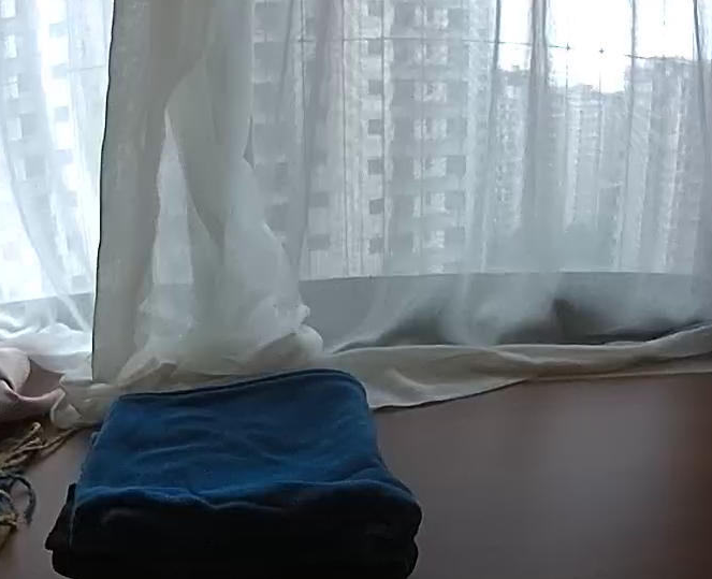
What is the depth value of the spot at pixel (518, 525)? about 53.0 cm
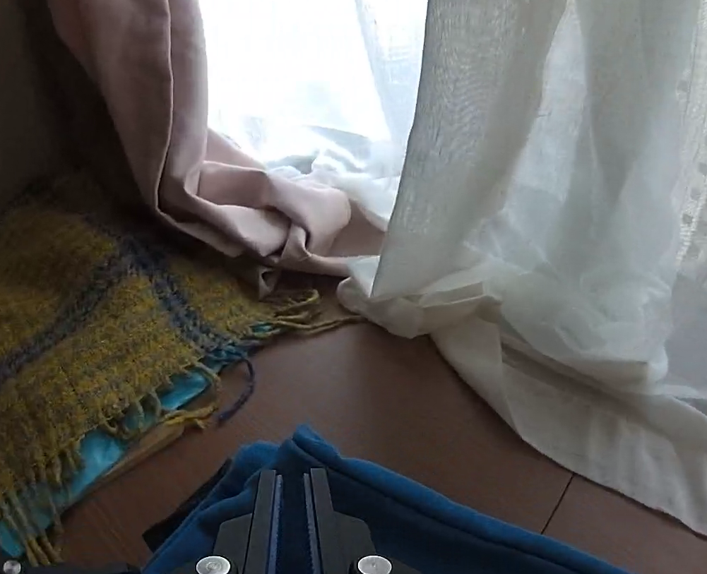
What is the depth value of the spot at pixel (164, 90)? about 38.9 cm
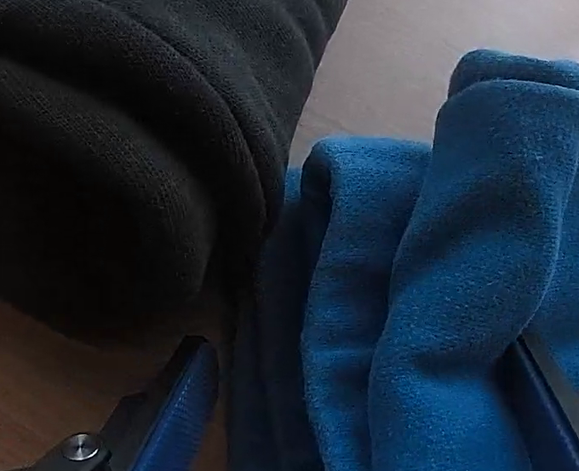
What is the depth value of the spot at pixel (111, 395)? about 11.6 cm
